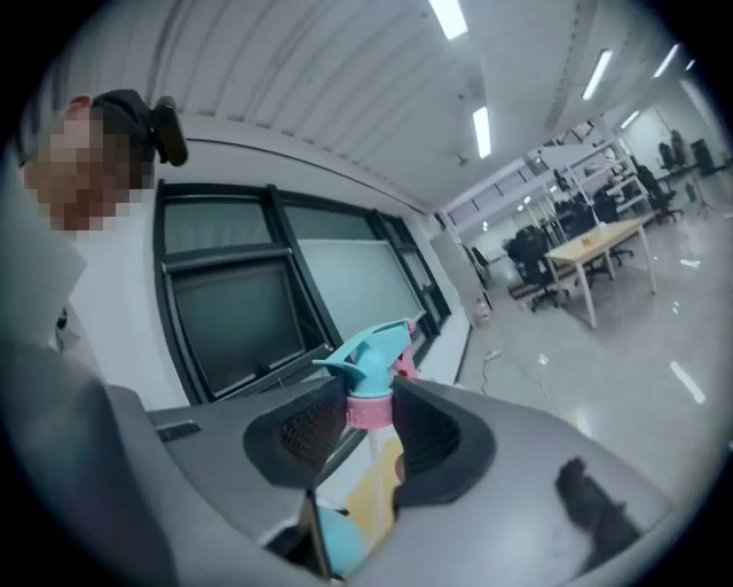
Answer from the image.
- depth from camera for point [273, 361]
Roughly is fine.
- Close to 115 centimetres.
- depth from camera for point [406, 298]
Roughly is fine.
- Close to 248 centimetres.
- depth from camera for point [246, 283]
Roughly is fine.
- Close to 111 centimetres.
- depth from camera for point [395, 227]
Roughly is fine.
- Close to 327 centimetres.
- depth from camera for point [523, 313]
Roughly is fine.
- Close to 227 centimetres.
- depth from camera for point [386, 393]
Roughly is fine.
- Close to 10 centimetres.
